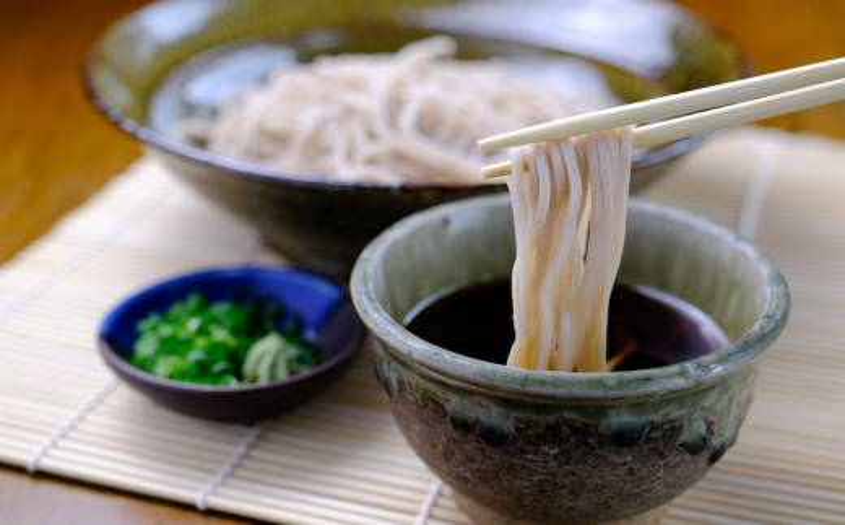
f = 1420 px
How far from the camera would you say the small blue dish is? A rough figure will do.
48 centimetres
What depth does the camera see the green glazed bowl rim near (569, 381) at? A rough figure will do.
33 centimetres
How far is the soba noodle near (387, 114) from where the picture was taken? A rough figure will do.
54 centimetres
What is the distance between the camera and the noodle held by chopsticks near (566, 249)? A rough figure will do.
36 centimetres
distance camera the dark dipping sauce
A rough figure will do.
41 centimetres
